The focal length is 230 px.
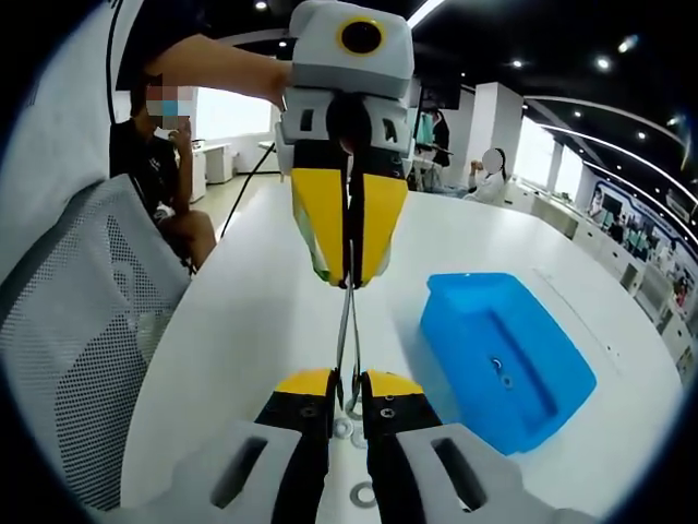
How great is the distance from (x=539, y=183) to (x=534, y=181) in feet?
0.459

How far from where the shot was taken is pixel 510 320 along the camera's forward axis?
0.211 m

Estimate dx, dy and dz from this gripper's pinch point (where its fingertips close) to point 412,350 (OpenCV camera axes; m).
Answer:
(0.051, 0.012, 0.065)

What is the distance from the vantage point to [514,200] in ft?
8.514

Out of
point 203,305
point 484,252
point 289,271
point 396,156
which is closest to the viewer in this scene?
point 396,156

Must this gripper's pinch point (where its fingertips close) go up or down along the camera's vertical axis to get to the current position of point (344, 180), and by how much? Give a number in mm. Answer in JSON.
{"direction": "up", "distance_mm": 99}

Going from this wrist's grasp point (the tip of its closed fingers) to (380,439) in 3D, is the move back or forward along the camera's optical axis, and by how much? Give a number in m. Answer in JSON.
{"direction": "back", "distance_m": 0.069}

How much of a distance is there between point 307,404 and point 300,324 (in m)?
0.133

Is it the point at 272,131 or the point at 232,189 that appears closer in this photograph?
the point at 232,189

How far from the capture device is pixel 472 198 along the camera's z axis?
5.911 feet

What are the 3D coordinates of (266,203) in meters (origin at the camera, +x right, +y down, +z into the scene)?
(-0.186, -0.141, 0.474)

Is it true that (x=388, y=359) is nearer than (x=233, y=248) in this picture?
Yes

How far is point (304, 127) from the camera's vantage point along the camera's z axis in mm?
104

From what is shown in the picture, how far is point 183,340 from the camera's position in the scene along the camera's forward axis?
0.162m

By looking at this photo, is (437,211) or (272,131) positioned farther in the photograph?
(272,131)

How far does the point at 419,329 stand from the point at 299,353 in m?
0.116

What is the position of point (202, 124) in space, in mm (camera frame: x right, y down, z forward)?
(-2881, -2759, 3140)

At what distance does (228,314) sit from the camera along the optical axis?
0.653 ft

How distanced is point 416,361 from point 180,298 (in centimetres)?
26.5

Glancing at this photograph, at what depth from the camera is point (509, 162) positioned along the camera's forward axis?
10.608ft

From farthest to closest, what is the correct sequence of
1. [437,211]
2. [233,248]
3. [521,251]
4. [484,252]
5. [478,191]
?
[478,191]
[437,211]
[521,251]
[484,252]
[233,248]

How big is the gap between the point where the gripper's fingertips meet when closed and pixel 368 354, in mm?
60

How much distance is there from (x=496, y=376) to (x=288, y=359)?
0.152 m

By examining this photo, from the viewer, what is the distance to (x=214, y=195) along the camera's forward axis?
112.34 inches

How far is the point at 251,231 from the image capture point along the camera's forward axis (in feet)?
1.151

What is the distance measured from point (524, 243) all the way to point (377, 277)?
0.459 meters

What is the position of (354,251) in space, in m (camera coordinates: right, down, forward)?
(0.002, -0.006, 0.094)
